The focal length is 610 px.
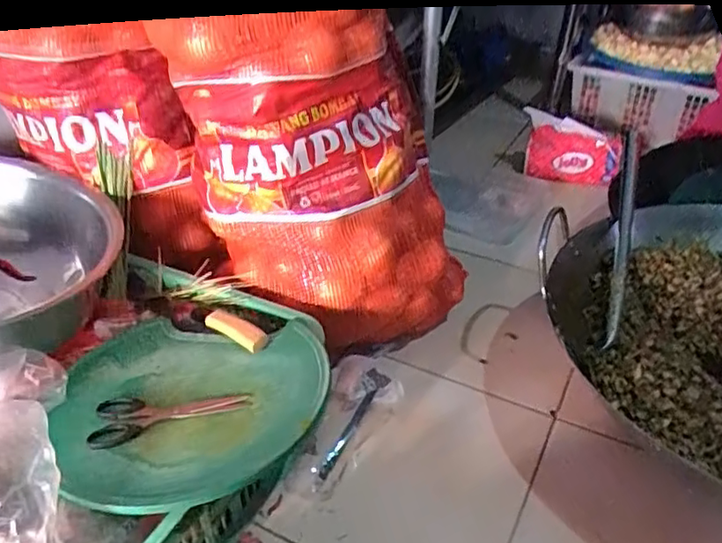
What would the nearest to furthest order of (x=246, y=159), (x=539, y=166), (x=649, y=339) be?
(x=246, y=159), (x=649, y=339), (x=539, y=166)

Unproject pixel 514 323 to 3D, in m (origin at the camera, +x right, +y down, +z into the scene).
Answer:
(0.222, 0.074, 0.887)

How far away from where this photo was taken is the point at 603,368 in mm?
690

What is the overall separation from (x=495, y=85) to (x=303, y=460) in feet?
3.608

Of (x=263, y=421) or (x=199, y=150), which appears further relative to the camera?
(x=199, y=150)

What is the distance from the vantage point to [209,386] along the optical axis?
64.7 cm

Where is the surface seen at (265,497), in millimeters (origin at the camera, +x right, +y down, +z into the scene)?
(-106, 250, 680)

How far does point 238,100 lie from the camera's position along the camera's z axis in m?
0.628

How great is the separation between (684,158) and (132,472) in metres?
0.960

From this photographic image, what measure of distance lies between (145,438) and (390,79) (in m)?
0.469

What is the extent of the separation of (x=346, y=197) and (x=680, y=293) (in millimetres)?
455

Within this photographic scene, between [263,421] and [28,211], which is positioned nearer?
[263,421]

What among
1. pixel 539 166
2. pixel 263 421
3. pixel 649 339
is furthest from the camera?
pixel 539 166

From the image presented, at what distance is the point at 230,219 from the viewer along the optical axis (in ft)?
2.464

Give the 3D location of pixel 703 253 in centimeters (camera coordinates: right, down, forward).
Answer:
(46.8, -2.5, 83.9)

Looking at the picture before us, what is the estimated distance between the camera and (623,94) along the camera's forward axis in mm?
1281

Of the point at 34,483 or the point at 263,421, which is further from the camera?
the point at 263,421

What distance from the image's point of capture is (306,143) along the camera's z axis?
660 millimetres

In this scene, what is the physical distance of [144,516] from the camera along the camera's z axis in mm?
516

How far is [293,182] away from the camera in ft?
2.266

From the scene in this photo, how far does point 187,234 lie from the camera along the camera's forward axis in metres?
0.844

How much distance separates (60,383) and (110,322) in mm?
105

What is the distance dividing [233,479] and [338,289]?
0.944 ft
